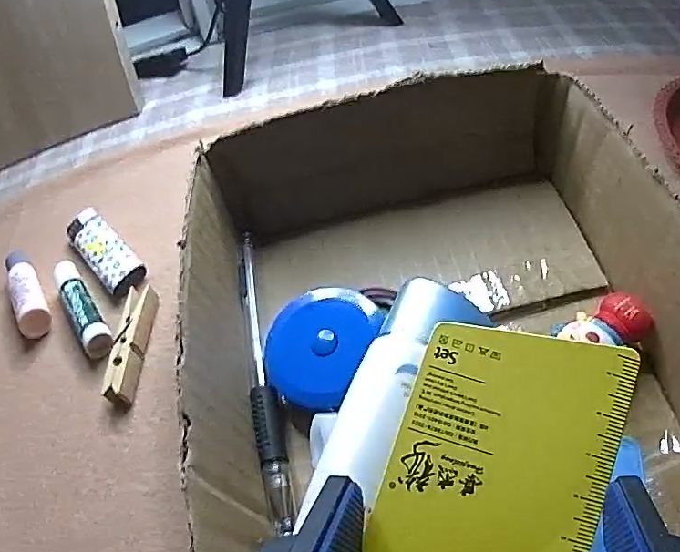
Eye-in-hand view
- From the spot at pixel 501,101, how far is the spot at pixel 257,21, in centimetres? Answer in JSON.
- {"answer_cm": 31.9}
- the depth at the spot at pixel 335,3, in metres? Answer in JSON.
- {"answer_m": 0.469}
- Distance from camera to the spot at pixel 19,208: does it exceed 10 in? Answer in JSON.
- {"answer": true}
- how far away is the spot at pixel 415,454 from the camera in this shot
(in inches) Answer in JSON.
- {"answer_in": 4.6}
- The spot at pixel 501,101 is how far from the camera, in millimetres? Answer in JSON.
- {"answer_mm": 241}
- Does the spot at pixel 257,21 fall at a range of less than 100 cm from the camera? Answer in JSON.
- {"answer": true}
